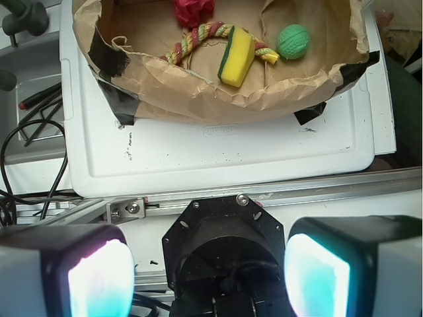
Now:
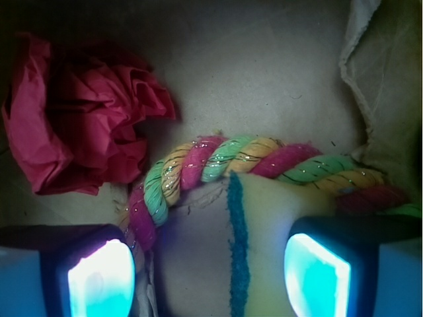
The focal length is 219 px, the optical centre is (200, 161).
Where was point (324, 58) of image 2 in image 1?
[259, 14]
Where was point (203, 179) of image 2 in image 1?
[216, 33]
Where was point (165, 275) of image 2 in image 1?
[191, 63]
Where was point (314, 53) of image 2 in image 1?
[257, 12]
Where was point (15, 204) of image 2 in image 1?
[128, 25]
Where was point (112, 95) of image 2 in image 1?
out of view
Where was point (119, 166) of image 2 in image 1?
[193, 18]
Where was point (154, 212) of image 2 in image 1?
[200, 36]
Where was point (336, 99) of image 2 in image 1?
[258, 25]
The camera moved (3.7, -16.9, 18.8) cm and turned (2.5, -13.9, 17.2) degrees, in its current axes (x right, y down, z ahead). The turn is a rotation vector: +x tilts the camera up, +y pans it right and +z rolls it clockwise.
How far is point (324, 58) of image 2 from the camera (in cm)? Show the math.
Match in image 1: (259, 14)
Lens distortion: too large to triangulate
Depth by eye ≈ 7.9 cm
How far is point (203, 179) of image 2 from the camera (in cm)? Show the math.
Match in image 1: (216, 33)
Lens distortion: small
Without the rotation = (216, 33) rotated by (-2.5, 13.9, -17.2) degrees = (231, 35)
Parallax in y = 35 − 179 = -144 px
Pixels from centre = 35 − 161 = -126 px
Depth = (focal length × move down − pixels from centre × move ahead) / parallax = (219 × (-16.9) − (-126) × 18.8) / (-144) = (-3701.1 − (-2368.8)) / (-144) = -1332.3 / (-144) = 9.3 cm
